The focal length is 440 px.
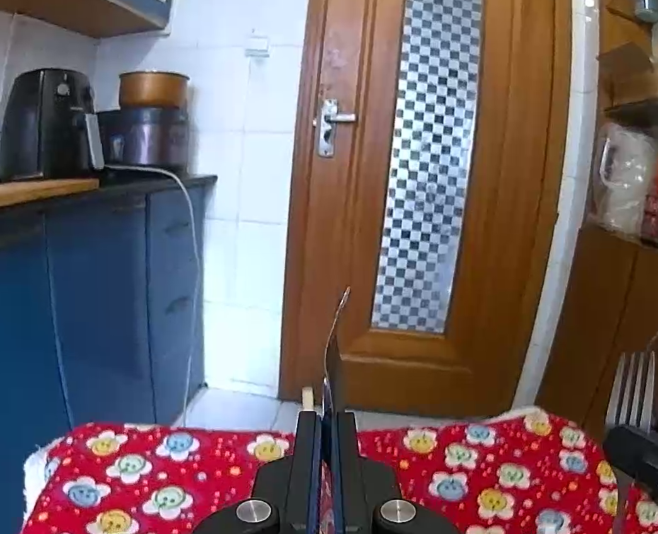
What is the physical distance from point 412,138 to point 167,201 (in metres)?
0.751

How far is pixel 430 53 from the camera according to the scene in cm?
123.9

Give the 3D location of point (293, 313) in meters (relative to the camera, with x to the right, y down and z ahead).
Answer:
(-0.117, 0.156, 1.457)

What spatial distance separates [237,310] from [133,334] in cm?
51.3

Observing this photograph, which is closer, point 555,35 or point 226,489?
point 226,489

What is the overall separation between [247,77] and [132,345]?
2.969ft

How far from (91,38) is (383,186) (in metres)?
1.197

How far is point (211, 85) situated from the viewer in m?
1.343

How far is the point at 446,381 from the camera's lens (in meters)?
1.456

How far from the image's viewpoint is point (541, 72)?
3.957 feet

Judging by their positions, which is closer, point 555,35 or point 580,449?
point 580,449

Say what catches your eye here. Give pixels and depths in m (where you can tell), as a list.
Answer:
- air fryer (47, 124): 0.824 m
- wooden door (432, 146): 1.306 m
- metal spoon (333, 351)

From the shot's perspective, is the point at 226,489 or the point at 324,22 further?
the point at 324,22

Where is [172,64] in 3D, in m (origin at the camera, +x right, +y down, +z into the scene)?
(-0.537, -0.713, 1.337)

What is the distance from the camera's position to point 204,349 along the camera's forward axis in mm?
1555

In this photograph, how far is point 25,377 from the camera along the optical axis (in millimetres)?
619

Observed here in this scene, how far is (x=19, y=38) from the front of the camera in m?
0.926

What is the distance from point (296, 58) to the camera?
1.298 metres
